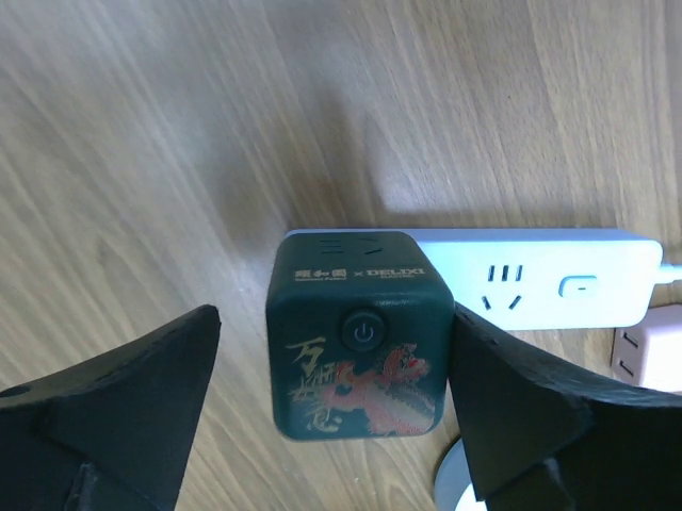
Q1. After rotating the image a quarter turn to the left, would the white power strip at (526,279) sit above or below the pink charger plug at (647,348)?
Options: below | above
A1. below

Q2. Does hugging the right side of the frame give more or less clearance from the white power strip at (526,279) than hugging the left side?
Options: more | less
A2. less

Q3. Of the two sideways gaps around the pink charger plug at (647,348), is the gap to the left border the smaller one?
Options: yes | no
A3. no

